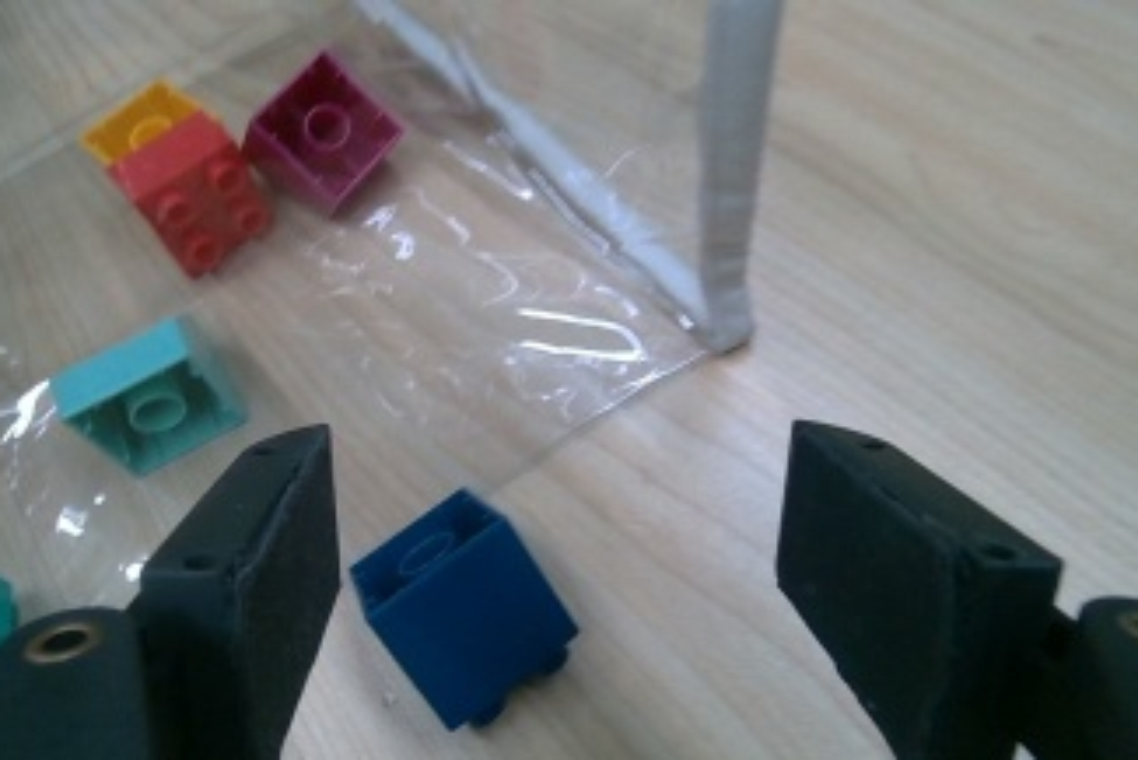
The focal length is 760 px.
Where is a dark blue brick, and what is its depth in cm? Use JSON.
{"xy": [463, 604], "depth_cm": 13.9}
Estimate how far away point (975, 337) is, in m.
0.180
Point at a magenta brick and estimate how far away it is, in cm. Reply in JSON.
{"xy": [323, 127], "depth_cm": 21.7}
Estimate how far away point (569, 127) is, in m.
0.232
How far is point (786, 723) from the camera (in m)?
0.146
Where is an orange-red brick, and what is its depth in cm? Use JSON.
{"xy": [194, 190], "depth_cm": 20.4}
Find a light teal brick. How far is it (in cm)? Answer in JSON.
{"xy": [148, 394], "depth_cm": 17.7}
